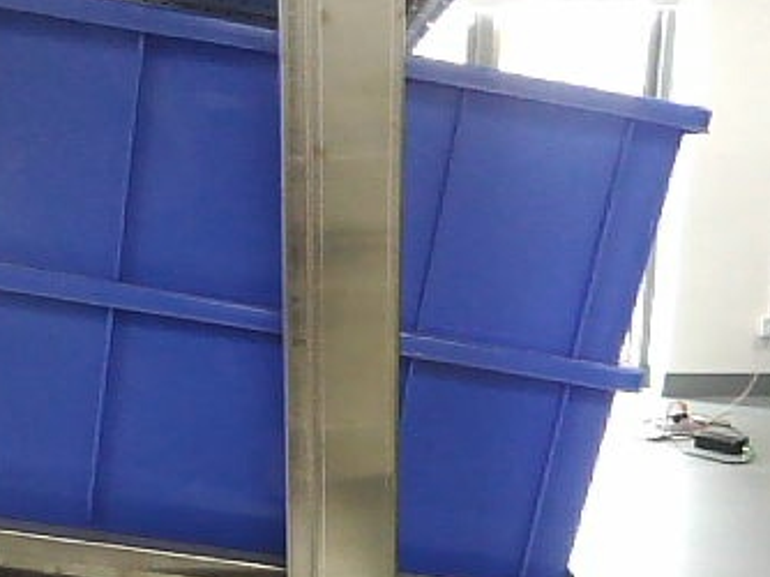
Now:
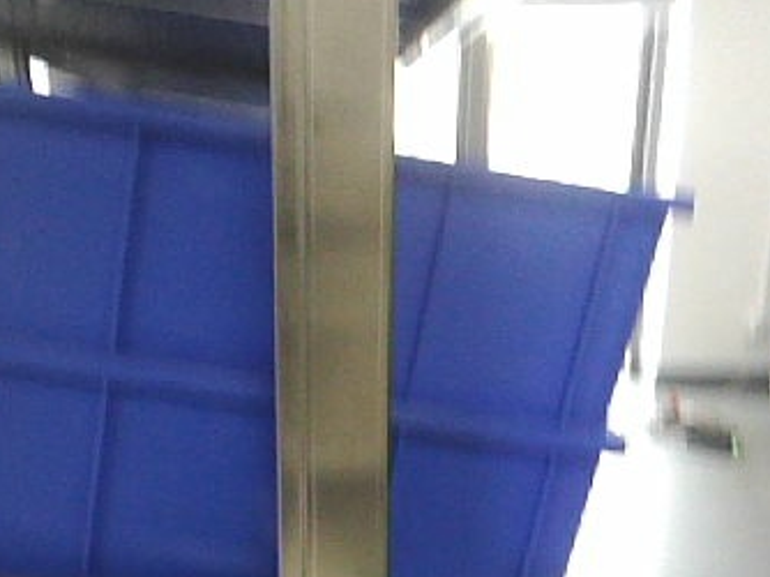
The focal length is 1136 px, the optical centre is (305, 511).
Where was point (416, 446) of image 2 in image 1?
[426, 377]
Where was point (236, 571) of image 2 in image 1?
[242, 511]
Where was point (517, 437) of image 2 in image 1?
[532, 368]
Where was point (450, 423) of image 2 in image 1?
[463, 353]
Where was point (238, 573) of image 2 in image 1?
[244, 513]
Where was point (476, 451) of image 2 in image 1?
[489, 384]
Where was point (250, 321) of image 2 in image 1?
[258, 248]
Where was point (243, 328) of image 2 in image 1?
[251, 255]
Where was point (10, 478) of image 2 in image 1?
[13, 411]
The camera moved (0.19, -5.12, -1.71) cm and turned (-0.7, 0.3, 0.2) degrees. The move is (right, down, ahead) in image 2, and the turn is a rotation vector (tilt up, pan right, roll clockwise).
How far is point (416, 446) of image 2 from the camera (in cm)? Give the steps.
Same point in image 1: (426, 377)
Lens distortion: small
Corrected for the turn = (426, 377) rotated by (0.7, -0.3, -0.2) degrees = (420, 363)
Shift in y = 363 - 446 = -83 px
Pixels from centre = 363 - 511 = -148 px
Depth = (focal length · move down - pixels from centre · move ahead) / shift = (1136 · (-5.12) - (-148) · (-1.71)) / (-83) = (-5816.32 - 253.08) / (-83) = -6069.4 / (-83) = 73.1 cm
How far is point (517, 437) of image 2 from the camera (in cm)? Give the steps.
Same point in image 1: (532, 368)
Lens distortion: small
Corrected for the turn = (532, 368) rotated by (0.7, -0.3, -0.2) degrees = (526, 353)
Shift in y = 353 - 437 = -84 px
Pixels from centre = 353 - 511 = -158 px
Depth = (focal length · move down - pixels from centre · move ahead) / shift = (1136 · (-5.12) - (-158) · (-1.71)) / (-84) = (-5816.32 - 270.18) / (-84) = -6086.5 / (-84) = 72.5 cm
